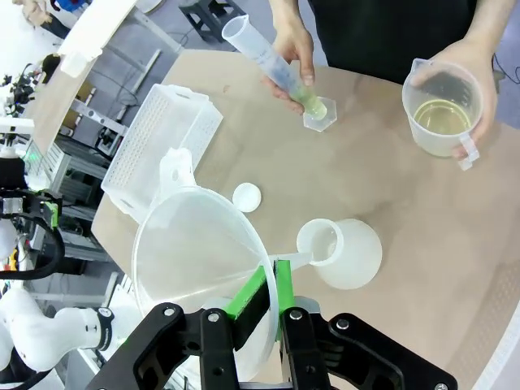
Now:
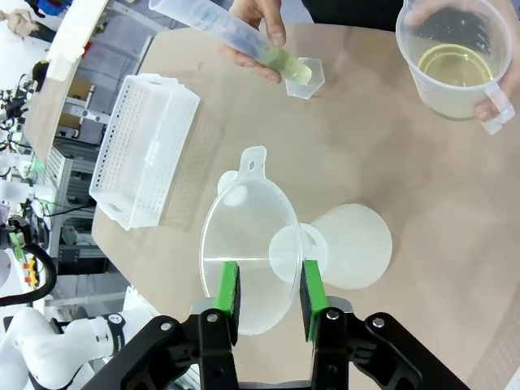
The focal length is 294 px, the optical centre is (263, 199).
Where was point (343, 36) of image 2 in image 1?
[354, 82]
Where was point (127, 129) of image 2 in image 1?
[146, 134]
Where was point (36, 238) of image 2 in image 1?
[22, 228]
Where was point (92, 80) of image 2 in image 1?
[93, 83]
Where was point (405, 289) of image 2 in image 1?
[389, 292]
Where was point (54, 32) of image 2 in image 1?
[65, 27]
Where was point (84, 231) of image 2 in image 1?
[67, 230]
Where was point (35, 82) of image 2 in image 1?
[43, 73]
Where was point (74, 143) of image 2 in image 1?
[70, 141]
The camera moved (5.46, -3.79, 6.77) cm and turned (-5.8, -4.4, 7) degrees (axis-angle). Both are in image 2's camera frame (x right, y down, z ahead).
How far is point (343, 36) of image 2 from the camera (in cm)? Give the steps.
In image 1: (354, 82)
Lens distortion: too large to triangulate
Estimated depth: about 38.6 cm
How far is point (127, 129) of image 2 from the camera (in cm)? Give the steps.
In image 1: (146, 134)
Lens distortion: too large to triangulate
Estimated depth: about 62.7 cm
